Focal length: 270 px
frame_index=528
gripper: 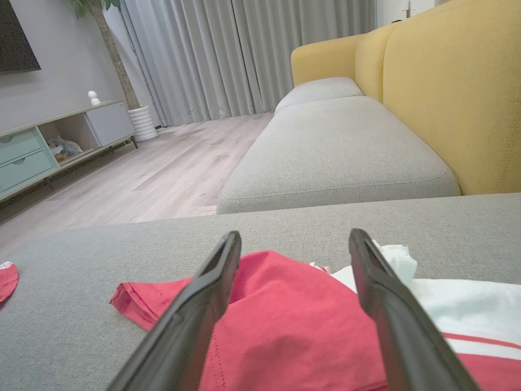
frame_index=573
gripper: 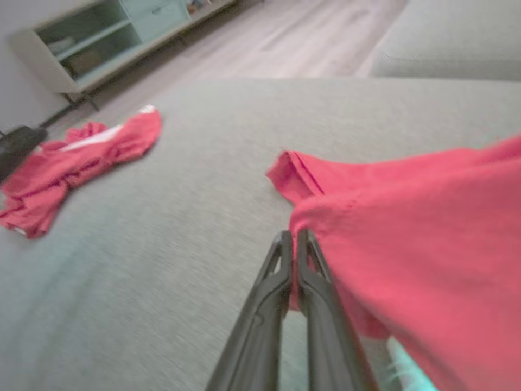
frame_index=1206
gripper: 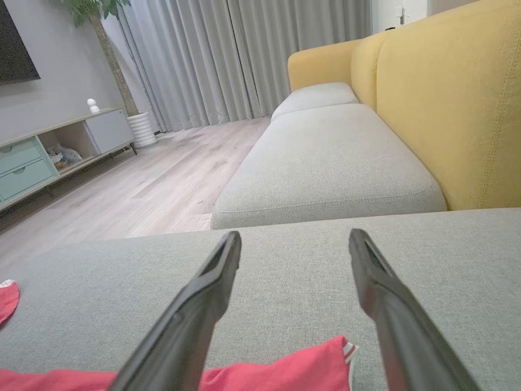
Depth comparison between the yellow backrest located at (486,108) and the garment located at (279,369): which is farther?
yellow backrest
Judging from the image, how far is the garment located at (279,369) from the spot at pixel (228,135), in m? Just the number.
3.03
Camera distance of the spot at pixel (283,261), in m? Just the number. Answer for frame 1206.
0.36
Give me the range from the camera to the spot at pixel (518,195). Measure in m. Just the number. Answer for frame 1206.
0.43
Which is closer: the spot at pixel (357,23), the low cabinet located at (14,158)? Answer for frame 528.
low cabinet located at (14,158)
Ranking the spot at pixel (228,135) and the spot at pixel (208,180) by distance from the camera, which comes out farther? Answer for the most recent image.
spot at pixel (228,135)
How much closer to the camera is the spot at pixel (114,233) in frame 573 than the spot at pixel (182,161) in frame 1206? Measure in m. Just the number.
2.23
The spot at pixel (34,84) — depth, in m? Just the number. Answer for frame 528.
2.48
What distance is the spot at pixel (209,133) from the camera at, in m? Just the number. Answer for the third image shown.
3.44
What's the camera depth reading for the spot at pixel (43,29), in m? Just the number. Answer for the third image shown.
2.63
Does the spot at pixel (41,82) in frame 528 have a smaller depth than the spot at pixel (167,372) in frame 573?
nope
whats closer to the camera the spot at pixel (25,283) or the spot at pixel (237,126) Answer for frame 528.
spot at pixel (25,283)
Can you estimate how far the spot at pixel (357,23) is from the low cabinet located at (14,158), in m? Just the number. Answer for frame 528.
3.46
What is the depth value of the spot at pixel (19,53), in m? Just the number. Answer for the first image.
2.29
